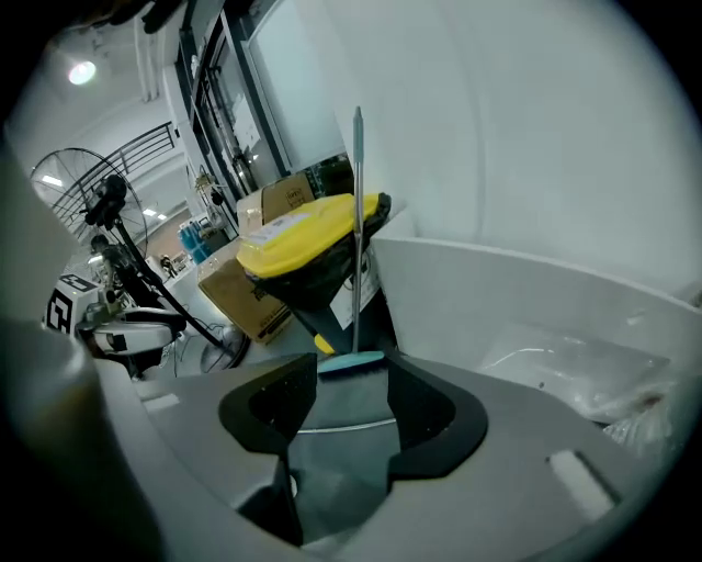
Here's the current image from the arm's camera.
At what distance from the camera does the surface at (x=229, y=168) appear? Measure in m. Answer in JSON.
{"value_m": 1.698}
Is the distance from the camera to the surface at (x=443, y=173) greater than the distance to the surface at (x=374, y=276)? Answer in JSON.
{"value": false}
Could you estimate how far the surface at (x=365, y=176) is from the camera? Measure in m. Answer in JSON.
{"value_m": 0.441}
Please tell me whether the surface at (x=333, y=189) or the surface at (x=480, y=197) is farther from the camera. Answer in JSON.
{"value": "surface at (x=333, y=189)"}
distance from camera to the surface at (x=495, y=257)? Measure in m. Answer in JSON.
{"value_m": 0.184}
